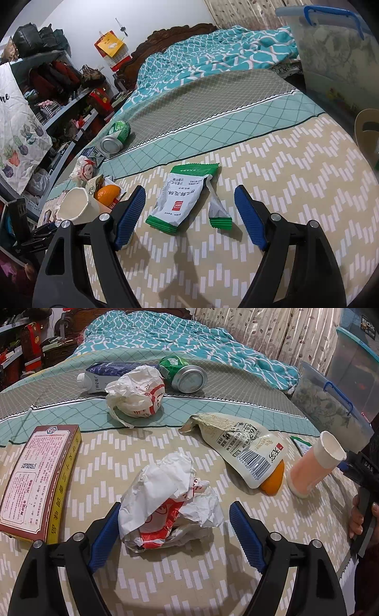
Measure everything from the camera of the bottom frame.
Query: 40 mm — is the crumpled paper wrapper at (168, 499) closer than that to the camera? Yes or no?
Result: No.
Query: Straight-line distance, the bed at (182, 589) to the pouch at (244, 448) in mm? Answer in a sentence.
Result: The estimated distance from the pouch at (244, 448) to the bed at (182, 589) is 153 mm.
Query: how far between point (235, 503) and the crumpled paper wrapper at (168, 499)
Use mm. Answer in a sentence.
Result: The segment joining point (235, 503) and the crumpled paper wrapper at (168, 499) has a length of 51 mm.
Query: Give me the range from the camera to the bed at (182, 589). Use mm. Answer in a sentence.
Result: The estimated depth of the bed at (182, 589) from the camera is 92 mm.
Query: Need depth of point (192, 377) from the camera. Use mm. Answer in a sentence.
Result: The distance from the camera to point (192, 377) comes out to 248 mm.
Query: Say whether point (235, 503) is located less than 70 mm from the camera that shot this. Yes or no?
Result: No.
